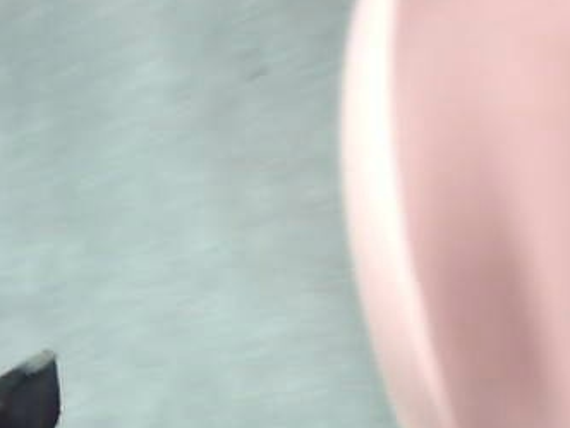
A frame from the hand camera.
Would moving the gripper 40 millimeters in its pointing direction leave it still before the pink plate located at <548, 255>? Return a boolean.
Answer: true
What side-to-side motion aligns the claw with the pink plate located at <548, 255>? In millimeters, please. A rough figure will do. Leave out the unit. Positive means right.
Answer: 54
